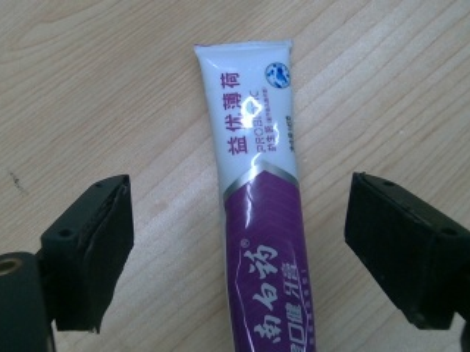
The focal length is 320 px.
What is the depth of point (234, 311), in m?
0.126
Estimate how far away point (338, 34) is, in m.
0.152
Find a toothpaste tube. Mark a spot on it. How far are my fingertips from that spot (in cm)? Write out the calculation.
Where the fingertips would meet: at (236, 194), depth ≈ 11.2 cm
Toothpaste tube: at (244, 68), depth ≈ 14.2 cm
Forward = object depth - fingertip depth = 14.2 - 11.2 = 3.0 cm
Right of the fingertips ≈ 0.7 cm
Down from the fingertips ≈ -5.5 cm
Total distance = √(forward² + right² + down²) = √(3.0² + 0.7² + (-5.5)²) = 6.3 cm
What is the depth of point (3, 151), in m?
0.168
